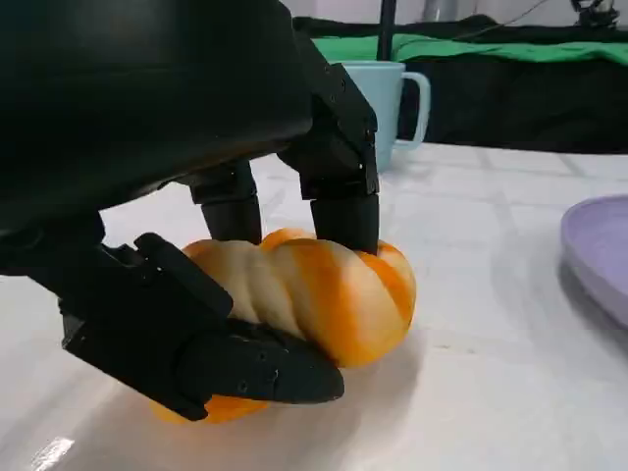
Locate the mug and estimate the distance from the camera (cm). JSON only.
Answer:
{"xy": [383, 98], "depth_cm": 33.4}

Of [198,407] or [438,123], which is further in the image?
[438,123]

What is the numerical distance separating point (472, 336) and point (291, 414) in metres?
0.09

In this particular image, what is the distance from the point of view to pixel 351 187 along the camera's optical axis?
13.3cm

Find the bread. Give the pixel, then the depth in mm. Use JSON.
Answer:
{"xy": [314, 295], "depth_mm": 113}

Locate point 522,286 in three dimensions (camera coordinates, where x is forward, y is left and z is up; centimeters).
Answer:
(21.6, -11.4, -2.8)

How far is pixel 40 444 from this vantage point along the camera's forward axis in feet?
0.43

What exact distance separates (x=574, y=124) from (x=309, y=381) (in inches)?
26.65

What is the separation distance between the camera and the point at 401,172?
0.39 meters

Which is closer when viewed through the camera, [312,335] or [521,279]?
[312,335]

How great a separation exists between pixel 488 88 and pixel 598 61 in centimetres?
15.1

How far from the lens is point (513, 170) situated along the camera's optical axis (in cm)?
39.8

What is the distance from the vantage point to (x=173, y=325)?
0.09m

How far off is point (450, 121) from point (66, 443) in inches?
26.78

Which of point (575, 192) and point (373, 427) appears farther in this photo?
point (575, 192)

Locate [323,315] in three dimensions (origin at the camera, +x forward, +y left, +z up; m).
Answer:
(0.113, -0.001, -0.023)

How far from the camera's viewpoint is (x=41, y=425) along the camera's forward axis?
137 millimetres

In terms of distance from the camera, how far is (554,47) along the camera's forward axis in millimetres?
654

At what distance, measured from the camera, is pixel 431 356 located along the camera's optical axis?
0.549ft
